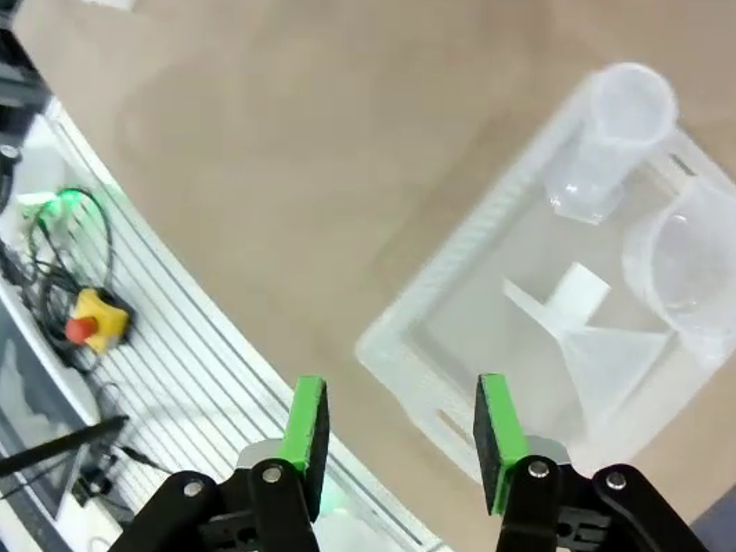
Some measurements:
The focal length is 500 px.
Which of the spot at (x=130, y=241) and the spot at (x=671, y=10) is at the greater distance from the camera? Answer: The spot at (x=130, y=241)
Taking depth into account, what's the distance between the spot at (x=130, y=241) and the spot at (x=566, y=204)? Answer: Around 64.5cm
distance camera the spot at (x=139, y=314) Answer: Around 74.6cm
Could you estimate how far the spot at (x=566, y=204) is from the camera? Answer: Around 40.3cm
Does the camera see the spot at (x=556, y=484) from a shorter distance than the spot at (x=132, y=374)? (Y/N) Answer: Y
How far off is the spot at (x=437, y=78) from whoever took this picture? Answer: Around 42.9cm
